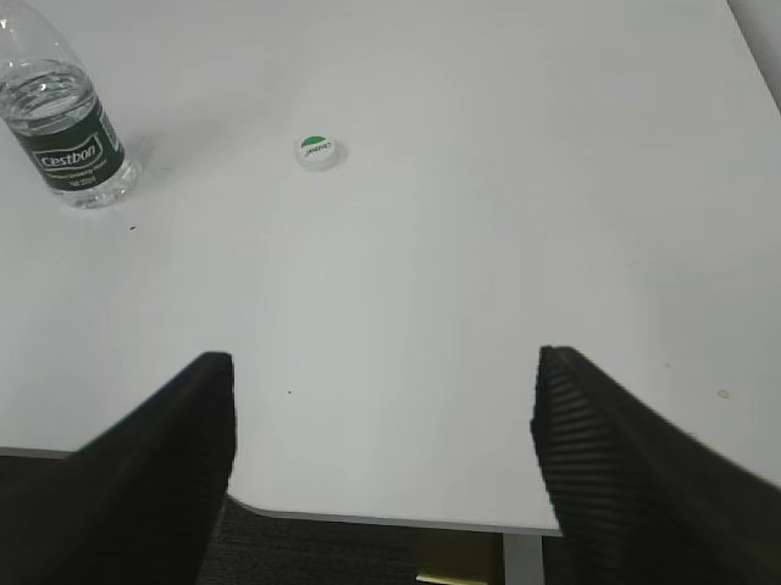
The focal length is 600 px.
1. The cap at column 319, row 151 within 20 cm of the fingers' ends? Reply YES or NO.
NO.
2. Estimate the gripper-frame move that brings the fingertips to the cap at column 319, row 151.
4.8 cm to the left, 3.9 cm down, 37.8 cm forward.
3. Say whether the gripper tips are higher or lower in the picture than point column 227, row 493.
Higher.
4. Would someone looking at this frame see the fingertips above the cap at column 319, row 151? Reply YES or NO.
NO.
